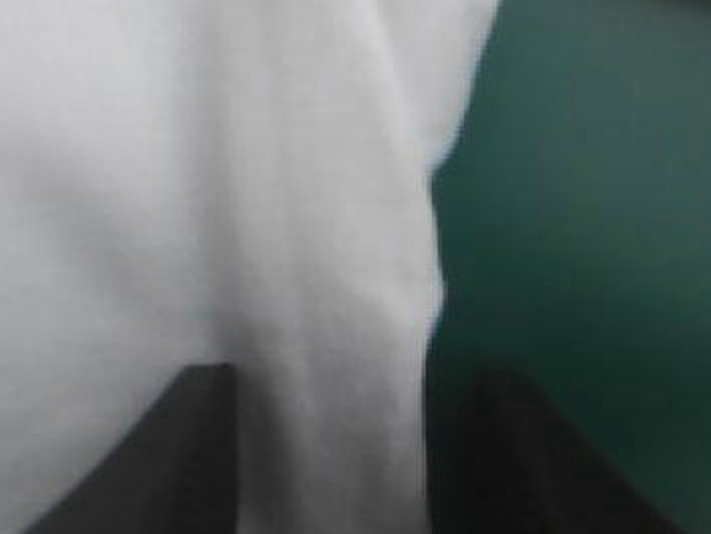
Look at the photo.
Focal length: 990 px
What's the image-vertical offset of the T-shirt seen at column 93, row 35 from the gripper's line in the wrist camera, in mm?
Up: 47 millimetres

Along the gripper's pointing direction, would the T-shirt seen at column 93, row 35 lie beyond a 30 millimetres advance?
No

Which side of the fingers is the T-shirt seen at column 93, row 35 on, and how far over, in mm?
Left: 32 millimetres

